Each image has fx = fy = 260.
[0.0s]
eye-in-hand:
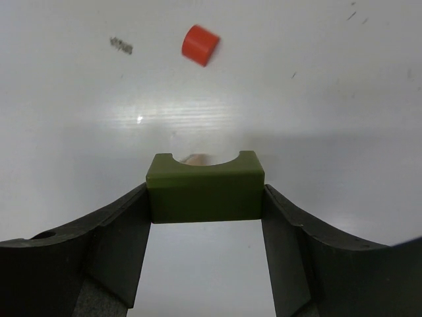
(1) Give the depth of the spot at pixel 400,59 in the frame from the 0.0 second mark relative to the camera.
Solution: 26.5 cm
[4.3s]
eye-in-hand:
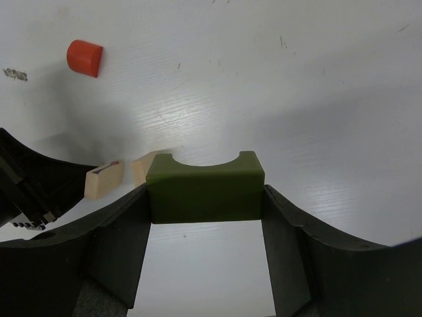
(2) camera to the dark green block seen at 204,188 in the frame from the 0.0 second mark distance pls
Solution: 12.9 cm
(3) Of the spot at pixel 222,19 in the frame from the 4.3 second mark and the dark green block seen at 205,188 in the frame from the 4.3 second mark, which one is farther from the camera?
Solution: The spot at pixel 222,19 in the frame from the 4.3 second mark
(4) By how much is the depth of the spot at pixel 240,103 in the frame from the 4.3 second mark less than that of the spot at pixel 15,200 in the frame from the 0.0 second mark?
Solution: 6.9 cm
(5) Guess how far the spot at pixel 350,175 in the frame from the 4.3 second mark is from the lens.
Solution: 30.1 cm
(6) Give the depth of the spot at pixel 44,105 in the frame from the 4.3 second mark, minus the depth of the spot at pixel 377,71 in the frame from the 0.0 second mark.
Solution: 4.9 cm
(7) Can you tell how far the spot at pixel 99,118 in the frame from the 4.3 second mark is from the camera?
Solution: 31.6 cm
